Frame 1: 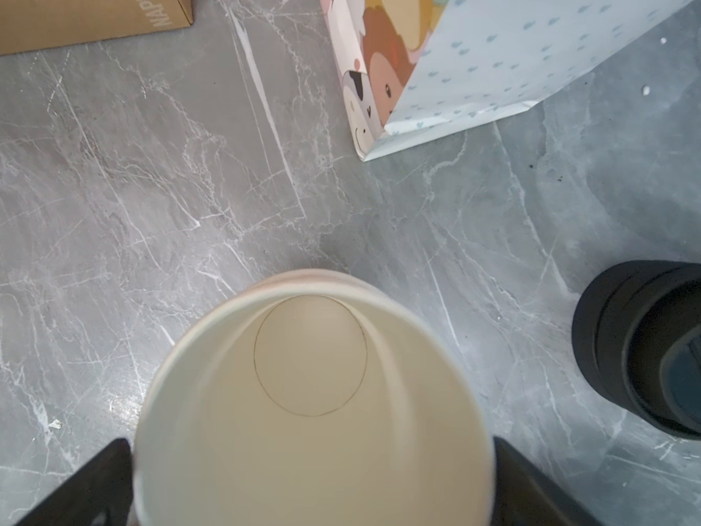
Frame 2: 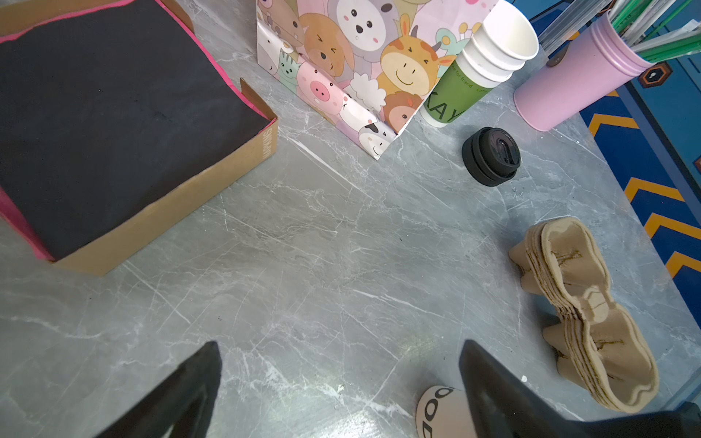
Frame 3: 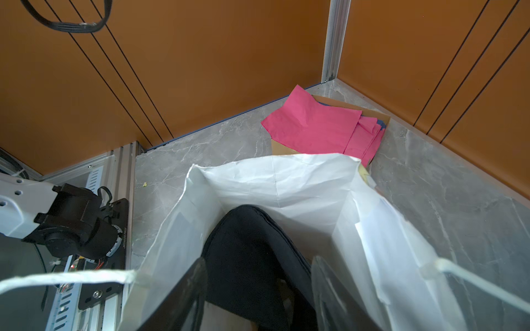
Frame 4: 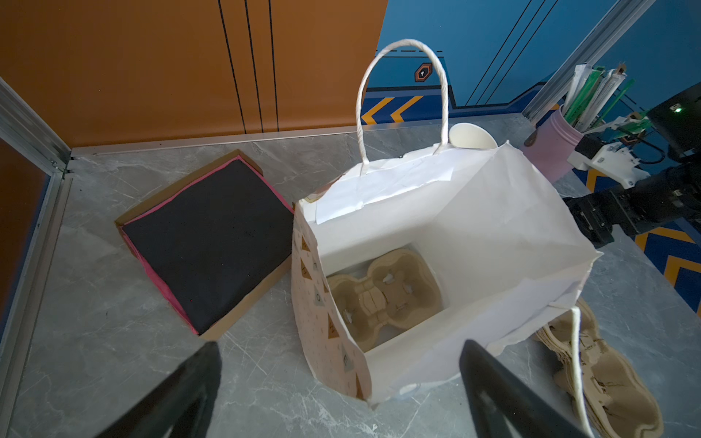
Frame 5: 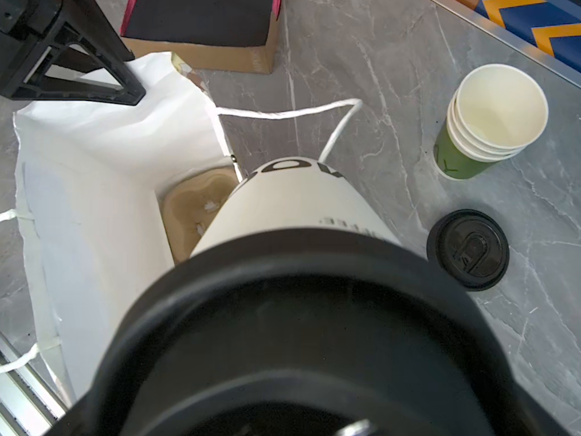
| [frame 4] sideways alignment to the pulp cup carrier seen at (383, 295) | Right by 6 cm |
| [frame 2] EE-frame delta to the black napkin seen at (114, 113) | Left by 21 cm, up by 6 cm, forward by 17 cm |
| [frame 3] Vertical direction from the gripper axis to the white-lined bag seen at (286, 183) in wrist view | Up |
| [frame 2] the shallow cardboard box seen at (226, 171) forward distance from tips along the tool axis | 18 cm |
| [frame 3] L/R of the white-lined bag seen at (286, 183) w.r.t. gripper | Right |
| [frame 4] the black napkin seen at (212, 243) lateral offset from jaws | Left by 19 cm |
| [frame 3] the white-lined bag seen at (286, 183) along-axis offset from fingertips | 5 cm |
